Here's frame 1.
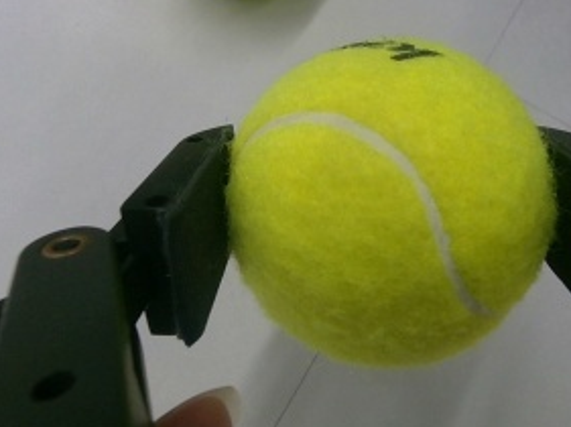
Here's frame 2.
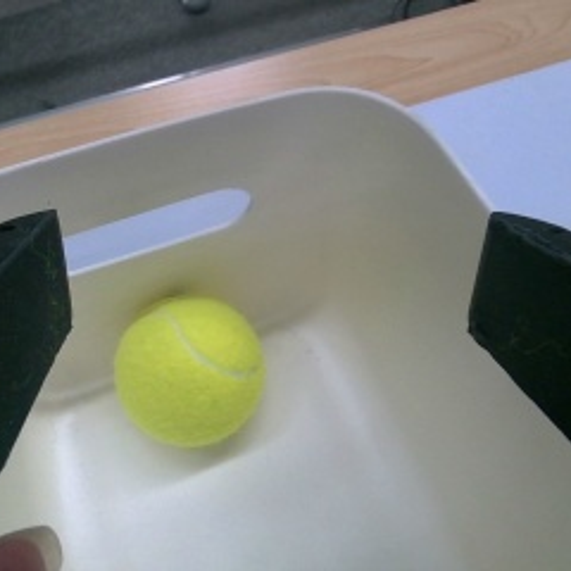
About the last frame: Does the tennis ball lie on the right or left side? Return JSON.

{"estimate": "left"}

